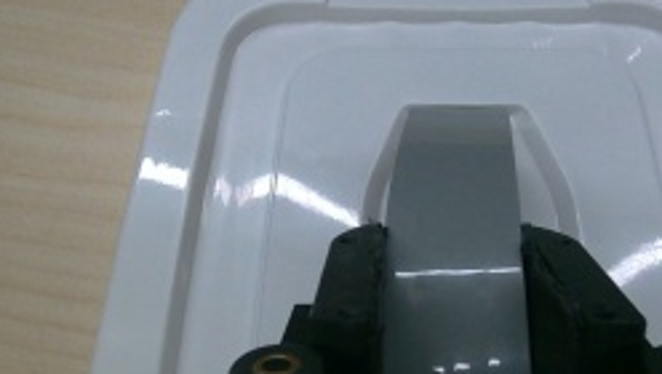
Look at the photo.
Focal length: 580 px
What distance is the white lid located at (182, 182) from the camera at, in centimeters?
I'd say 15.8 cm.
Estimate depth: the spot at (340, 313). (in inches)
It's roughly 2.9 in from the lens.
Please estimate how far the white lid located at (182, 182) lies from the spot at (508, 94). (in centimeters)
Close to 9.4 cm.
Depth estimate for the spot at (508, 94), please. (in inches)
It's roughly 6.6 in from the lens.
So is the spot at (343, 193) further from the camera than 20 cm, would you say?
nope
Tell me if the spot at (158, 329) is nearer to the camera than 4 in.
nope
